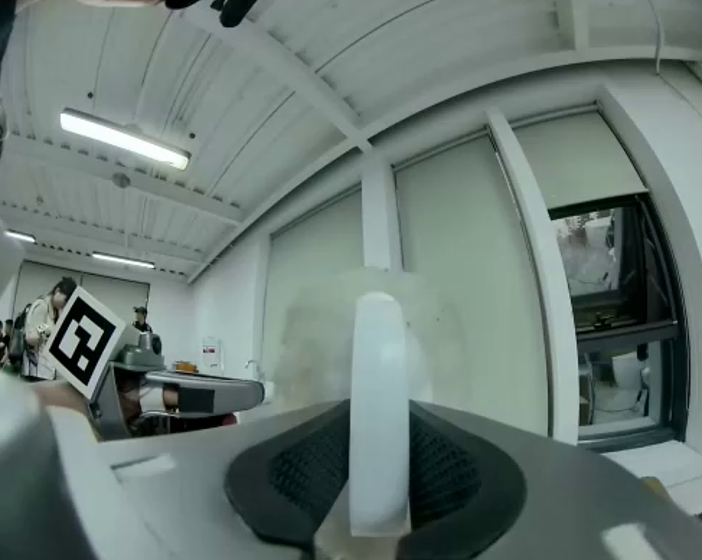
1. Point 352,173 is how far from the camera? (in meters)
Around 1.901 meters.
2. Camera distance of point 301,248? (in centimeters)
Around 238.9 centimeters.
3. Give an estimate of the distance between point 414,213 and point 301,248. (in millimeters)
Around 1306 millimeters.
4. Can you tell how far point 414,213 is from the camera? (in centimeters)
Around 156.7 centimeters.
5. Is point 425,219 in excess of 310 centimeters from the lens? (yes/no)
No.
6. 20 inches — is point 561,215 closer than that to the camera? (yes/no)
No.
